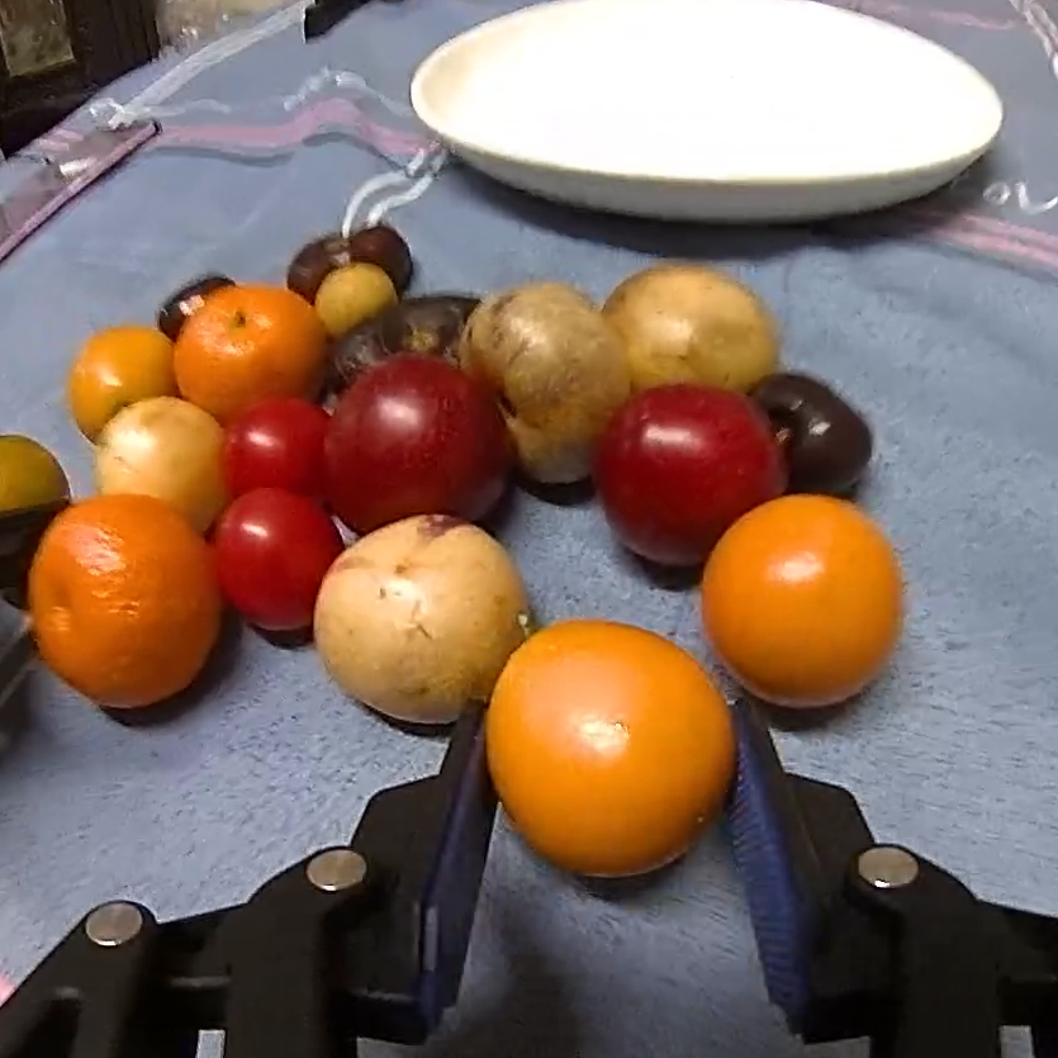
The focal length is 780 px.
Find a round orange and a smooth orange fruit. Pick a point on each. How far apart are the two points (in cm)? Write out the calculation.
Round orange: at (122, 580), depth ≈ 12.8 cm
Smooth orange fruit: at (608, 729), depth ≈ 9.8 cm
Difference in the image plane ≈ 9.5 cm
Depth difference = 12.8 − 9.8 = 3.0 cm
Distance = √(difference in the image plane² + depth difference²) = √(9.5² + 3.0²) = 10.0 cm
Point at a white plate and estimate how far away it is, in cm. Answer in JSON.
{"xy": [713, 105], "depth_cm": 31.9}
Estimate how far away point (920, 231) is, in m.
0.247
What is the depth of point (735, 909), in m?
0.120
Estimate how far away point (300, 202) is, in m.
0.286
